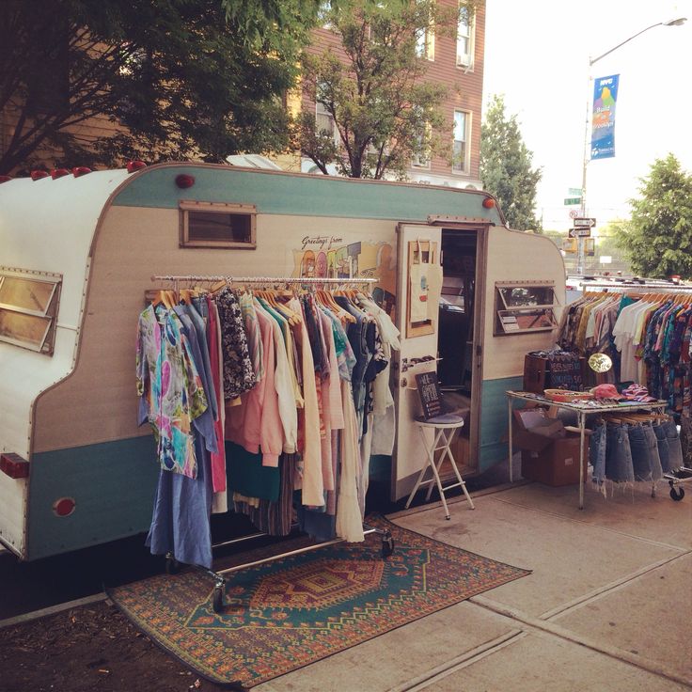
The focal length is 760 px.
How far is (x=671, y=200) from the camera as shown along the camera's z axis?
842 inches

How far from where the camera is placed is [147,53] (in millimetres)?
8664

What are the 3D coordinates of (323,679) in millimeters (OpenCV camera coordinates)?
(-107, 1609, 3680)

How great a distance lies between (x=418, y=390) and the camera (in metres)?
6.09

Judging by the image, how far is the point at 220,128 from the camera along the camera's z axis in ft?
31.0

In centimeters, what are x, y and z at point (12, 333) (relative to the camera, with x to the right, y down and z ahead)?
(-217, -8, 496)

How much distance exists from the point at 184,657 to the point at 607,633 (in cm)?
227

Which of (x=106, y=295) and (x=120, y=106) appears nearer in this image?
(x=106, y=295)

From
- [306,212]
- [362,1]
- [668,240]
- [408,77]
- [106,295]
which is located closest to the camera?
[106,295]

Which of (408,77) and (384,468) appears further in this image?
(408,77)

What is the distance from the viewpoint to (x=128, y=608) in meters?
4.38

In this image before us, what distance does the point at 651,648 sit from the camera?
13.2 ft

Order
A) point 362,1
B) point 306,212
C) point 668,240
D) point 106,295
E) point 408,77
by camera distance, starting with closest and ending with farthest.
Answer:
point 106,295, point 306,212, point 362,1, point 408,77, point 668,240

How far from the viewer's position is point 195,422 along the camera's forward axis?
4238 millimetres

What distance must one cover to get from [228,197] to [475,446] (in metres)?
3.34

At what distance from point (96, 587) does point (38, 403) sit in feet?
4.26

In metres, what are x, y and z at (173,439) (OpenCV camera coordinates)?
(-0.96, 0.52, 4.25)

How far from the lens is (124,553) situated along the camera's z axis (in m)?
5.14

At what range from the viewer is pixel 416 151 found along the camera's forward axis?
15.0 meters

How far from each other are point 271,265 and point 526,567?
268cm

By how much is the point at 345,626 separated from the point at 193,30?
23.4 feet

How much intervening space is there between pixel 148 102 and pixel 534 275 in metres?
4.91

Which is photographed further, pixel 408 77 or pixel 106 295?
pixel 408 77
